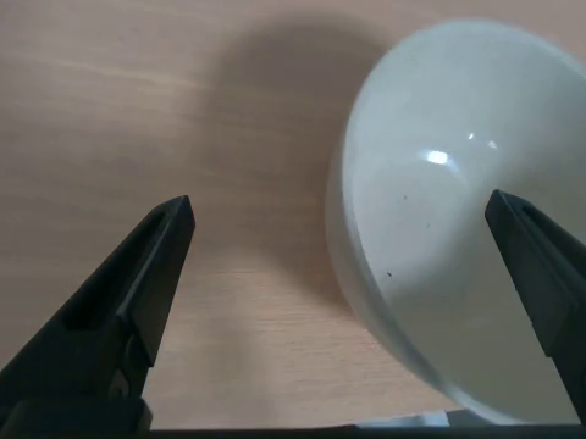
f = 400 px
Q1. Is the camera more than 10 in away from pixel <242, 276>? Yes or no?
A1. no

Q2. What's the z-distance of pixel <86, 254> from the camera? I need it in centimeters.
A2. 14.6 cm

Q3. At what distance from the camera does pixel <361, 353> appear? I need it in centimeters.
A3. 16.4 cm

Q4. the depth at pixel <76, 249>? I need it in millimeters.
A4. 145 mm

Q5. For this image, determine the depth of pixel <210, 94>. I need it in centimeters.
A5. 17.6 cm

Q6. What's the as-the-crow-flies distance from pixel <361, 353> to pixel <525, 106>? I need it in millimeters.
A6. 127 mm

